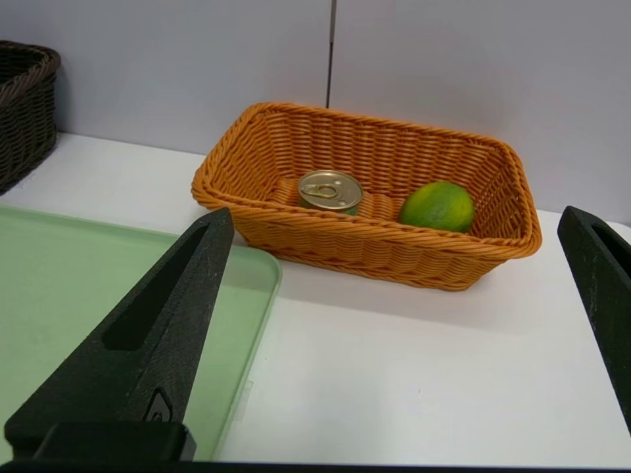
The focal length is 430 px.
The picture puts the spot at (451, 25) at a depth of forty-one centimetres.
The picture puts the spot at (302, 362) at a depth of thirty-five centimetres.
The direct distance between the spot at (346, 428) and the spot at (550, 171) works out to thirty-eight centimetres.
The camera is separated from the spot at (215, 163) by thirty-nine centimetres.
